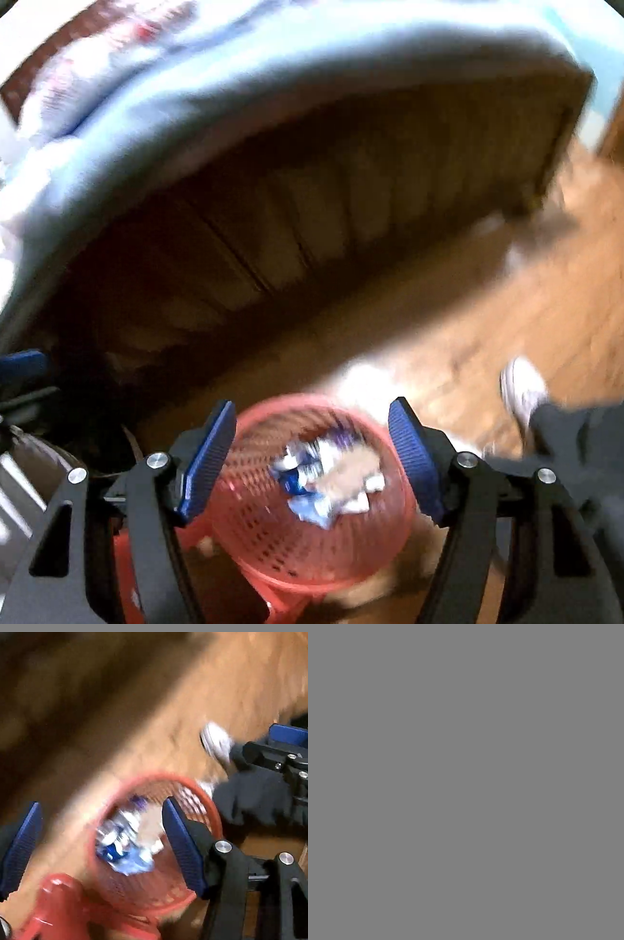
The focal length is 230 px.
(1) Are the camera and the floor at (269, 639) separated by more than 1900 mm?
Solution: Nope.
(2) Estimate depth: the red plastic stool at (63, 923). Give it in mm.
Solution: 388
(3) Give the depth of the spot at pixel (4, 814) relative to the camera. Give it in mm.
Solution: 502
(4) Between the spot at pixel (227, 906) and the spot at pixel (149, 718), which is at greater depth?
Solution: spot at pixel (149, 718)
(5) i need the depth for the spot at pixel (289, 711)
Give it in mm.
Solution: 1016
